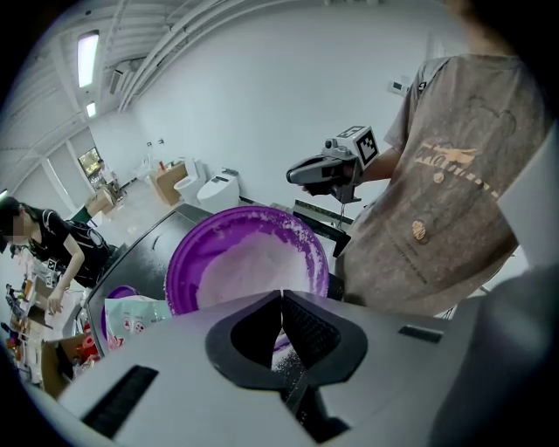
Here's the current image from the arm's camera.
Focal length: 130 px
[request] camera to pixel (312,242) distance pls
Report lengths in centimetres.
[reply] 15.2 cm
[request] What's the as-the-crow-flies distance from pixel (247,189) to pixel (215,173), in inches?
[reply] 28.6 in
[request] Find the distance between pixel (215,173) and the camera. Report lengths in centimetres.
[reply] 213.9 cm
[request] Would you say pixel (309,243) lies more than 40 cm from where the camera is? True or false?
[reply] false
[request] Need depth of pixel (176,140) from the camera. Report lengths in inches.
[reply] 79.4 in
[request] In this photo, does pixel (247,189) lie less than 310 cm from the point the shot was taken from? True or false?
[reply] true
